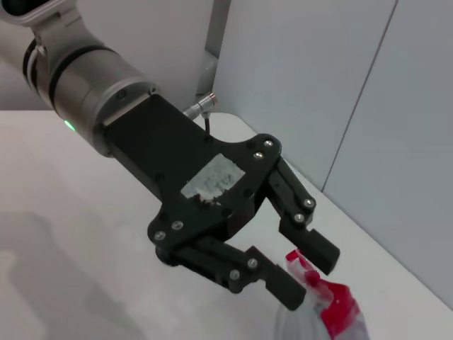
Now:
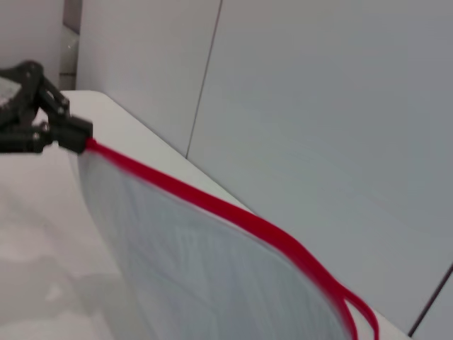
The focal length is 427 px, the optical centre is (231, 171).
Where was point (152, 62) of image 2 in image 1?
[294, 91]
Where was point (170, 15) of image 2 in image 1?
[321, 46]
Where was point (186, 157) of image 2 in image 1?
[322, 191]
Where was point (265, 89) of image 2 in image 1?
[428, 131]
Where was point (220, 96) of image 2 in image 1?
[370, 133]
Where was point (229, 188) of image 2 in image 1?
[370, 230]
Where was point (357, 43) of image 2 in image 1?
out of view
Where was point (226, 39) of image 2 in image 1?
[385, 74]
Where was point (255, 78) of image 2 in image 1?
[418, 119]
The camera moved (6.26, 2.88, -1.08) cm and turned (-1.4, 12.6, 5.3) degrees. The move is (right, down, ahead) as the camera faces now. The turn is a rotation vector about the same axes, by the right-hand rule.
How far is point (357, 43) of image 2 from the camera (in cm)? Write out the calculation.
In image 1: out of view, so can't triangulate
Depth ≈ 43.7 cm
